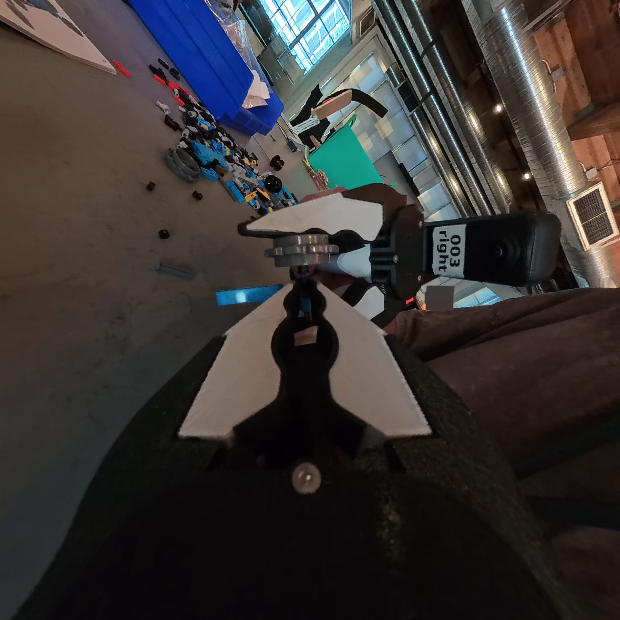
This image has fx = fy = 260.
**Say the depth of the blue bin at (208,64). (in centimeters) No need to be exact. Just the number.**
44

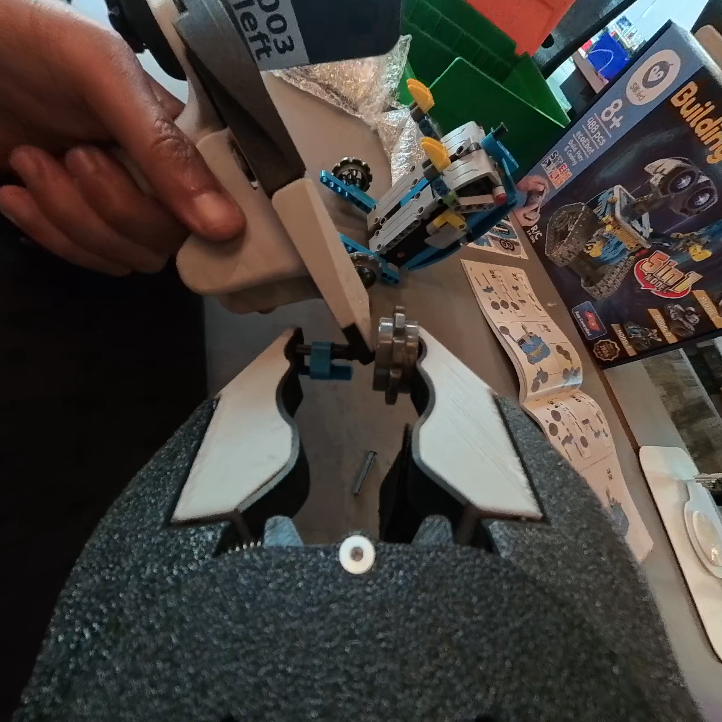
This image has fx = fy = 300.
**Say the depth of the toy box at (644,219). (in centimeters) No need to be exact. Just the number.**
37

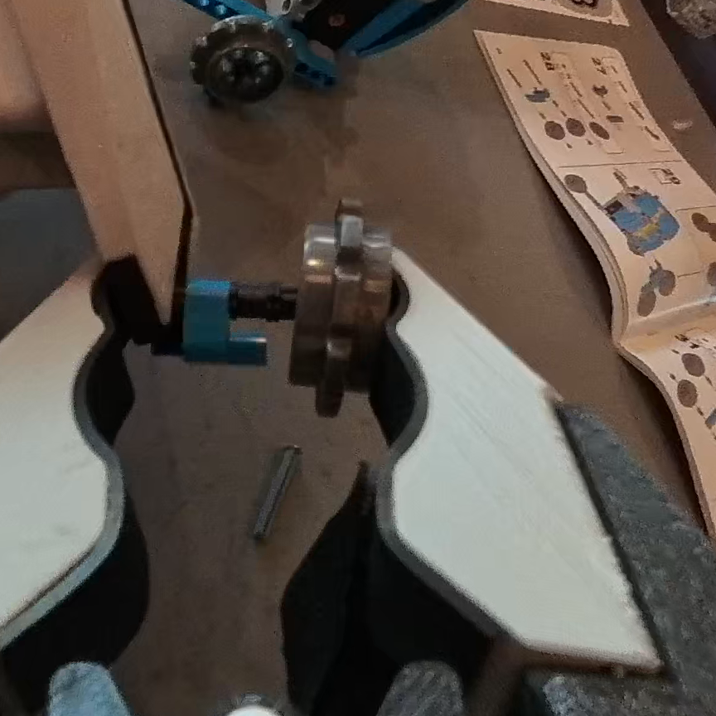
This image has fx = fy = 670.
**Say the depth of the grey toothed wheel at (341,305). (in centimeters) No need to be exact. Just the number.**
11

